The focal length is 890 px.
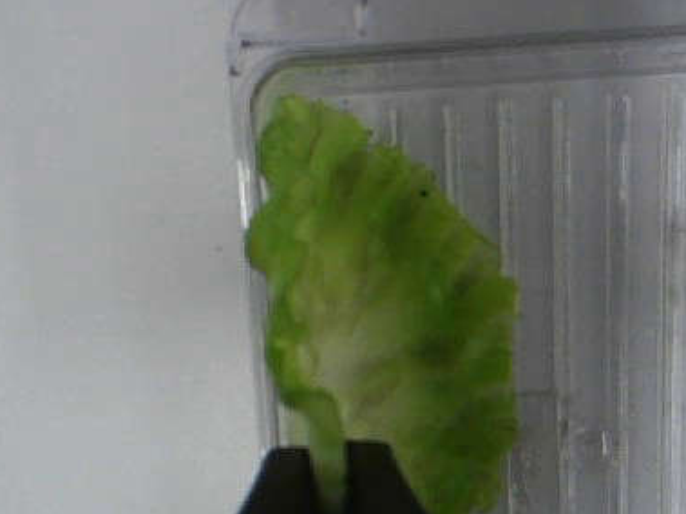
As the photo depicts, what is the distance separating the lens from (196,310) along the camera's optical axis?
188 mm

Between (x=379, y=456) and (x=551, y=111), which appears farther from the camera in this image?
(x=551, y=111)

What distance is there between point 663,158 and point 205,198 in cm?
9.4

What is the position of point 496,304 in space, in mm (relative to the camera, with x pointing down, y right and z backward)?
(10, 32, -186)

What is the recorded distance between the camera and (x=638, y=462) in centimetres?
19.6

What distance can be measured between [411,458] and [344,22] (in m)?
0.09

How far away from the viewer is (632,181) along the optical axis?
0.18 metres

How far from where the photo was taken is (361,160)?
0.584ft

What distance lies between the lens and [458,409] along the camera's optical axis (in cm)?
18.7

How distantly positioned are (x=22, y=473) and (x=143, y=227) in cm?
6.1

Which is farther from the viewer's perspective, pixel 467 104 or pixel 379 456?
pixel 467 104

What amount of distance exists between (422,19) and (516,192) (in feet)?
0.13

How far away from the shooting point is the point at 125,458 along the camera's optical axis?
0.635 feet

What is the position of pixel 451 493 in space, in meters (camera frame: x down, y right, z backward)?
(0.050, 0.023, -0.189)

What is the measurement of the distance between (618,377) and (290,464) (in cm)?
10.6

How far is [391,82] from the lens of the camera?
181mm

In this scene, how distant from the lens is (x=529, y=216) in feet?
0.61

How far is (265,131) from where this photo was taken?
0.18 m

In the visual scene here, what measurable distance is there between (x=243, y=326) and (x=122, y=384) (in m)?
0.03

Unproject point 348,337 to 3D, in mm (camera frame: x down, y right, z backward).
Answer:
(16, 1, -174)
